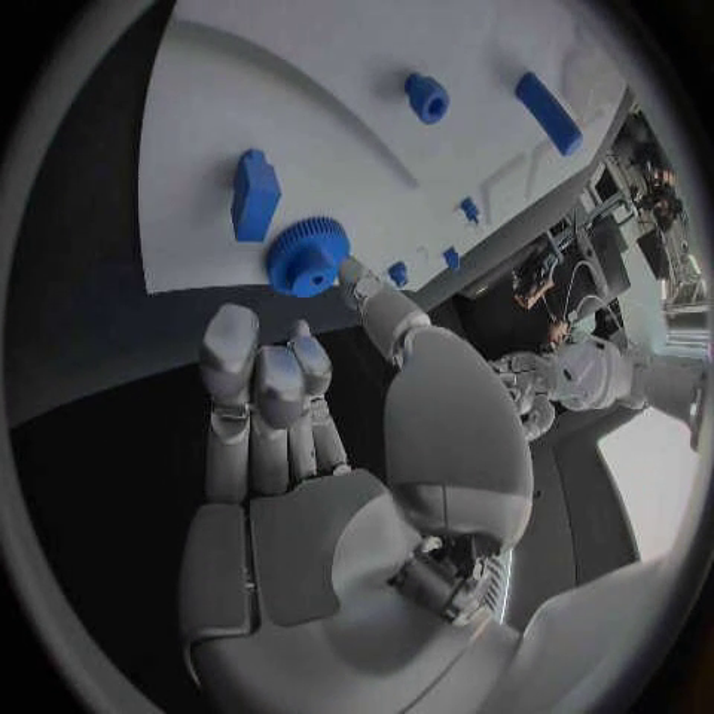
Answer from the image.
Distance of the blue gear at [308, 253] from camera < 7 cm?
no
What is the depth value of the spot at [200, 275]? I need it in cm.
9.9
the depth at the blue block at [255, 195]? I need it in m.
0.054
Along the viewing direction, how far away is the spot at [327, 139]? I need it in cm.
6.9
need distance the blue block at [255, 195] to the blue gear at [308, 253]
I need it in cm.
6.0
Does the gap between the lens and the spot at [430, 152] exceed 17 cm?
no
